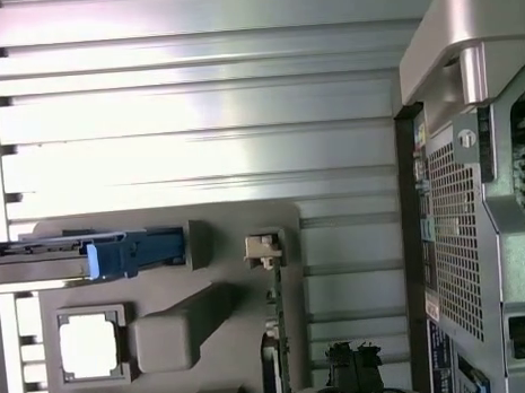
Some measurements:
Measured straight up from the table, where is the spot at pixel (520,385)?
Approximately 16.4cm.
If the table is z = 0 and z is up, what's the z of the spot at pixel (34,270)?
Approximately 15.3cm.
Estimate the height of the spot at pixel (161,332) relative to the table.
Approximately 14.4cm.
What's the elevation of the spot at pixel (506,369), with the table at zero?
Approximately 16.3cm.
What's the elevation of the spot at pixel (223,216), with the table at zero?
Approximately 0.0cm.
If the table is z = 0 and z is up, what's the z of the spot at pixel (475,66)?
Approximately 15.7cm.
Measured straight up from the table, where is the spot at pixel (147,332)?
Approximately 14.4cm.
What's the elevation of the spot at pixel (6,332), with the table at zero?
Approximately 0.0cm.
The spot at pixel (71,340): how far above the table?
Approximately 2.2cm.
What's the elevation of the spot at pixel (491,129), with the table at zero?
Approximately 14.7cm.
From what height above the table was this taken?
Approximately 36.7cm.
